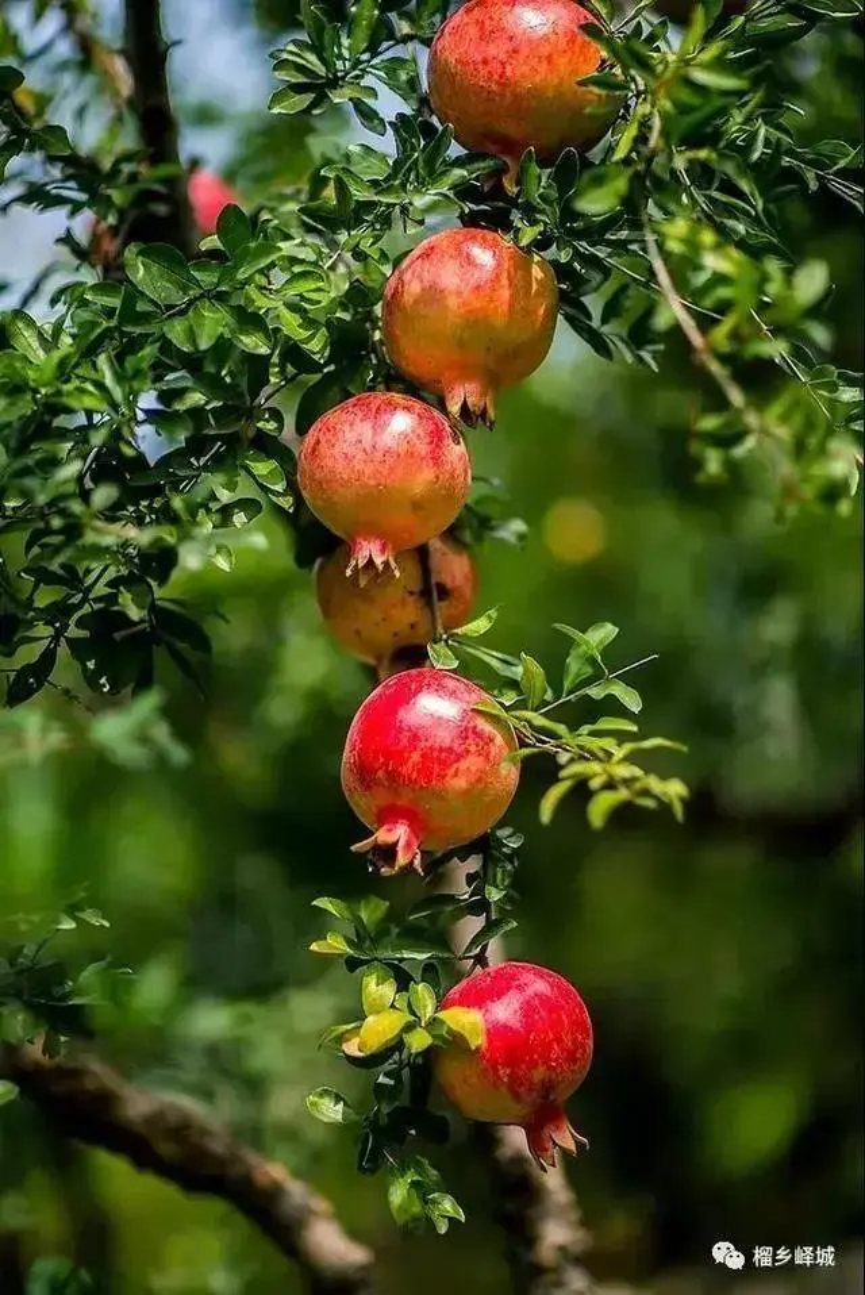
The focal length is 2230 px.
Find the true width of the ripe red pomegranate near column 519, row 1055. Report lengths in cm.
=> ~7.6 centimeters
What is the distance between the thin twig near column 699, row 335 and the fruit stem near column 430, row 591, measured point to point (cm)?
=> ~25.4 centimeters
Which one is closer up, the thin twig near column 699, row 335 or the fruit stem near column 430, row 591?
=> The thin twig
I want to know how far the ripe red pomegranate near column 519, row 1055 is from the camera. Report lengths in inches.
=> ~42.3 inches
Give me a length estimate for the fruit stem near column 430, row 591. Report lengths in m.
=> ~0.054 meters
